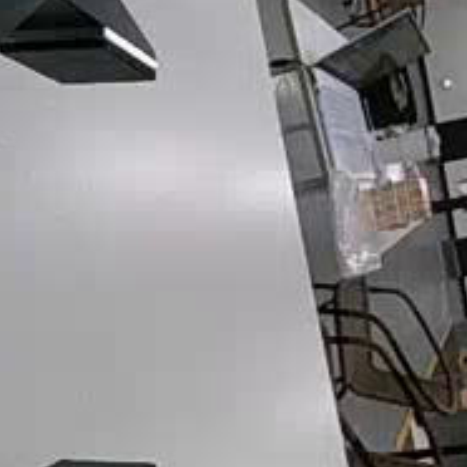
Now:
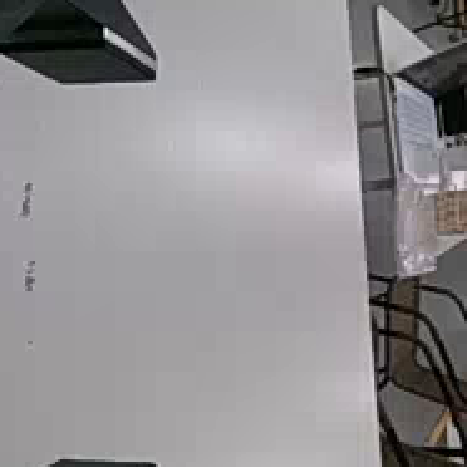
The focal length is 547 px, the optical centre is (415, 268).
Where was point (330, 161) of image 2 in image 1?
[252, 151]
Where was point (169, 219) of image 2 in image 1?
[51, 222]
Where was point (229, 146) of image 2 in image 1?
[125, 133]
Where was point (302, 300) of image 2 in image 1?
[238, 308]
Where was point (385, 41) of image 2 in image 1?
[300, 32]
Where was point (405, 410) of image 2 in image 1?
[368, 417]
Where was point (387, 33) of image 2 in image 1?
[301, 24]
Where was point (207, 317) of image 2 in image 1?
[118, 339]
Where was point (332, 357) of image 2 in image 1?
[282, 370]
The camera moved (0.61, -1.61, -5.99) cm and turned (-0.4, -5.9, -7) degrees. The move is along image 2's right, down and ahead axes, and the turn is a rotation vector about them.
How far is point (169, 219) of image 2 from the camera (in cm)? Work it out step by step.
Same point in image 1: (51, 222)
Lens distortion: small
With the camera's turn undone = (51, 222) rotated by (0.4, 5.9, 7) degrees = (135, 183)
Disparity in y = 183 - 219 = -36 px
Pixels from centre = 183 - 268 = -85 px
Depth = (focal length · move down - pixels from centre · move ahead) / disparity = (547 · (-1.61) - (-85) · (-5.99)) / (-36) = (-880.67 - 509.15) / (-36) = -1389.82 / (-36) = 38.6 cm
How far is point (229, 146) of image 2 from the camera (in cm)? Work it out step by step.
Same point in image 1: (125, 133)
Lens distortion: small
With the camera's turn undone = (125, 133) rotated by (0.4, 5.9, 7) degrees = (211, 106)
Disparity in y = 106 - 146 = -40 px
Pixels from centre = 106 - 268 = -162 px
Depth = (focal length · move down - pixels from centre · move ahead) / disparity = (547 · (-1.61) - (-162) · (-5.99)) / (-40) = (-880.67 - 970.38) / (-40) = -1851.05 / (-40) = 46.3 cm
